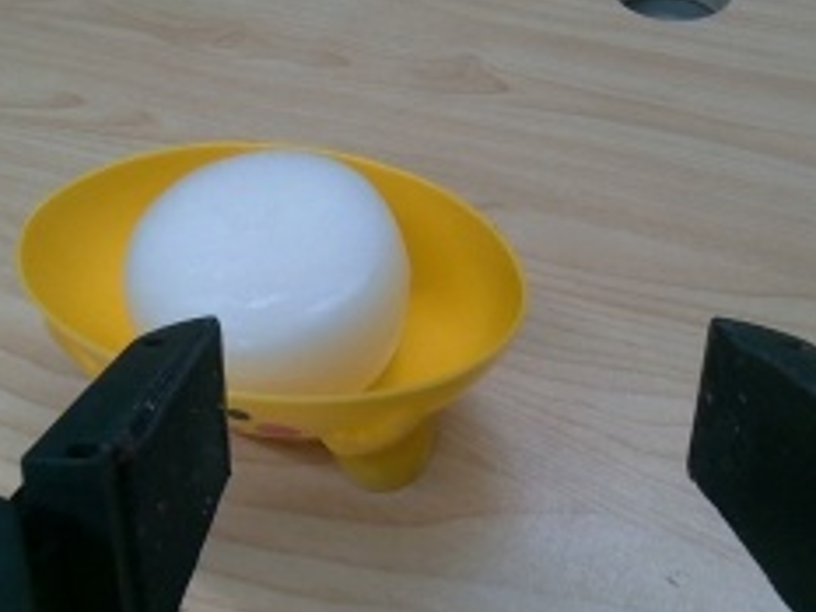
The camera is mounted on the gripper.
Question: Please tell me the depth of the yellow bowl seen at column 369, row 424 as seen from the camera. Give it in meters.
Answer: 0.164 m

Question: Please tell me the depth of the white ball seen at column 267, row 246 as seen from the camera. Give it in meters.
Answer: 0.167 m

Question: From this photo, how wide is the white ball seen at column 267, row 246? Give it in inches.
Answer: 2.5 in

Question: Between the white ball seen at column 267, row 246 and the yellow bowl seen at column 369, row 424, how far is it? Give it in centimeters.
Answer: 4.5 cm

